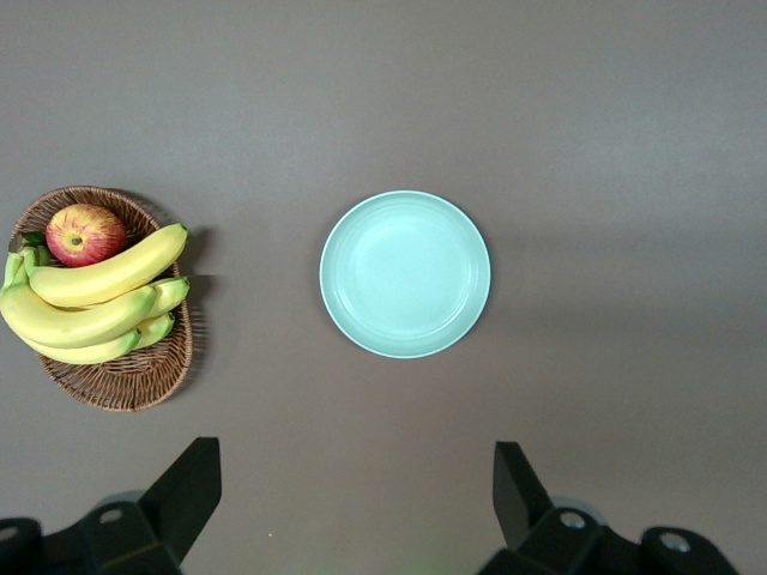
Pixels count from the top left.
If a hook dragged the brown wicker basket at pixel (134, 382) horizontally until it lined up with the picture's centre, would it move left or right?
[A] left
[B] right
B

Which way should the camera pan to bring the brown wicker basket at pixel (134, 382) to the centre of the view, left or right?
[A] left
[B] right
A

